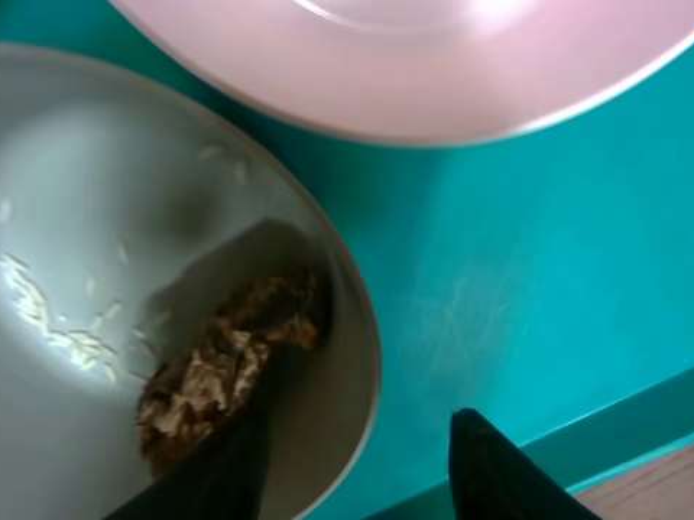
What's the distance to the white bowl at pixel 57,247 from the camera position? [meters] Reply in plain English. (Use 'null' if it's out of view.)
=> The depth of the white bowl at pixel 57,247 is 0.126 m.
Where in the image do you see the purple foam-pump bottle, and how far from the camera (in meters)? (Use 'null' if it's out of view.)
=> null
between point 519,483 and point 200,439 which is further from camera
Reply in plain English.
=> Comparing how far point 519,483 and point 200,439 are from the camera, the farther is point 200,439.
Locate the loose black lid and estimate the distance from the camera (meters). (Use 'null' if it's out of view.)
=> null
